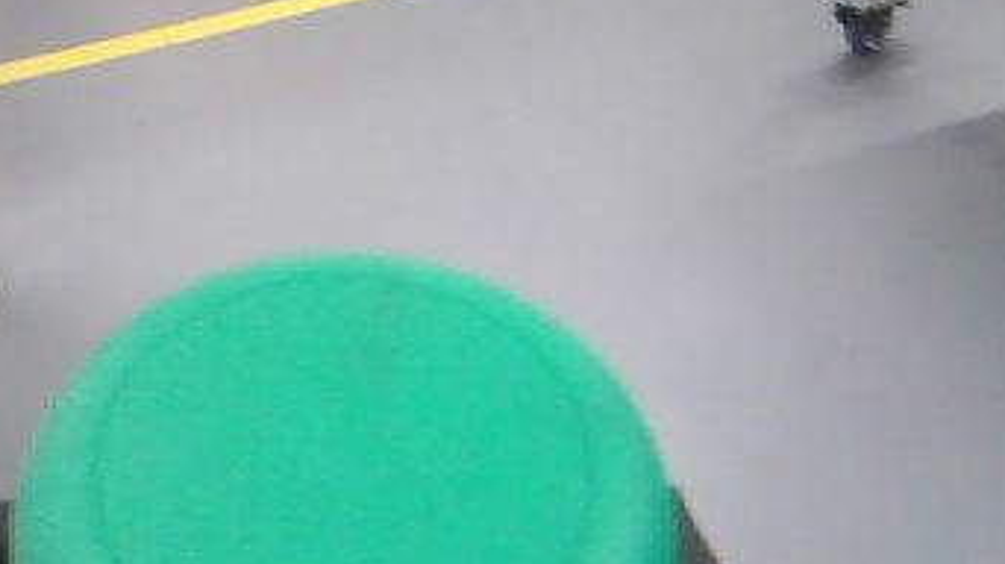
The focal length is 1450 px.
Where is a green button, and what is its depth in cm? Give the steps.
Location: (345, 512)
Edge pixels: (16, 541), (674, 541)
Span in the image = 674 - 16 = 658 px
Physical span ≈ 3.7 cm
Depth = focal length * physical span / span in the image = 1450 * 3.7 / 658 = 8.2 cm
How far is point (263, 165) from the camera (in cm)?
193.1
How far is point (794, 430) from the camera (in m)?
1.475
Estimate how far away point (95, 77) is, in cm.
215.6
